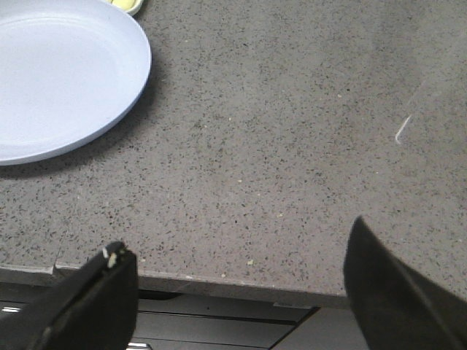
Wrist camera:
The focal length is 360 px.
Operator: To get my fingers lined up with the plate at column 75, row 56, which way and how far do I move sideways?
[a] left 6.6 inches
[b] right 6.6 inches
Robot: [a]
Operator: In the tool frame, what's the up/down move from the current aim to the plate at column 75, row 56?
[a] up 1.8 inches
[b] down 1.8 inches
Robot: [a]
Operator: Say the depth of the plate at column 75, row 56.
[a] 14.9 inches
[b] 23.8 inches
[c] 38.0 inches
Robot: [a]
